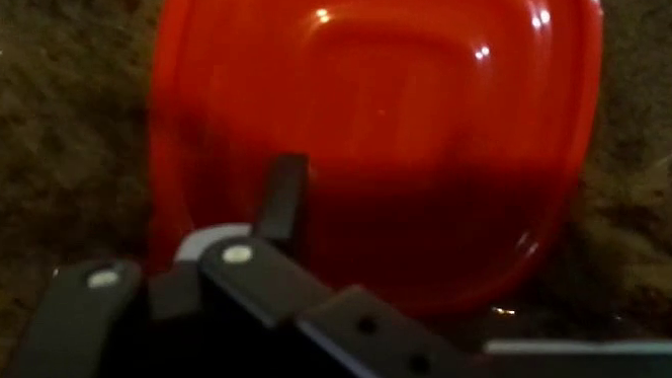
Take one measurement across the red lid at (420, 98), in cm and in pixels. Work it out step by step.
Real size ≈ 15.6 cm
Opposite edges: (154, 52), (590, 128)
Size in the image = sqrt((590 - 154)^2 + (128 - 52)^2) = 443 px
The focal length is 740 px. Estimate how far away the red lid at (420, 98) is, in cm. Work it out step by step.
Distance = focal length * real size / size in the image = 740 * 15.6 / 443 = 26.1 cm
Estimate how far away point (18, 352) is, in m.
0.094
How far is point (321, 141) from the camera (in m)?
0.263
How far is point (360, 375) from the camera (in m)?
0.083
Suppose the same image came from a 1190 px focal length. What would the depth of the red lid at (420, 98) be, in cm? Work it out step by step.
Distance = focal length * real size / size in the image = 1190 * 15.6 / 443 = 41.9 cm
